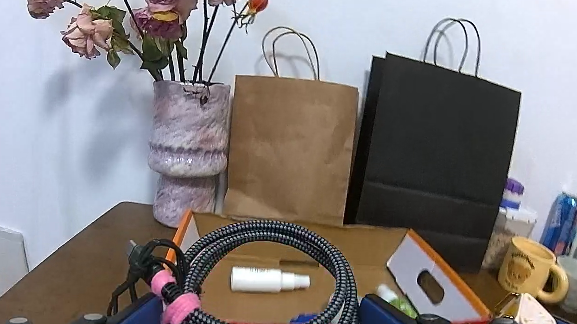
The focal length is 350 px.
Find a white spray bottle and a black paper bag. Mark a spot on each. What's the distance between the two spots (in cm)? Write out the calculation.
White spray bottle: at (265, 279), depth ≈ 41.0 cm
Black paper bag: at (435, 145), depth ≈ 47.6 cm
Offset in the image plane ≈ 31.9 cm
Depth offset = 47.6 - 41.0 = 6.6 cm
Distance = √(offset in the image plane² + depth offset²) = √(31.9² + 6.6²) = 32.6 cm
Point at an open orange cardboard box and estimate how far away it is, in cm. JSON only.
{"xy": [426, 274], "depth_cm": 42.0}
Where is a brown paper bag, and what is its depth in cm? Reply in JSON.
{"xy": [292, 149], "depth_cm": 54.9}
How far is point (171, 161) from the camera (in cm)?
51.1
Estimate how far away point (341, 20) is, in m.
0.524
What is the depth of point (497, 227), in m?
0.515
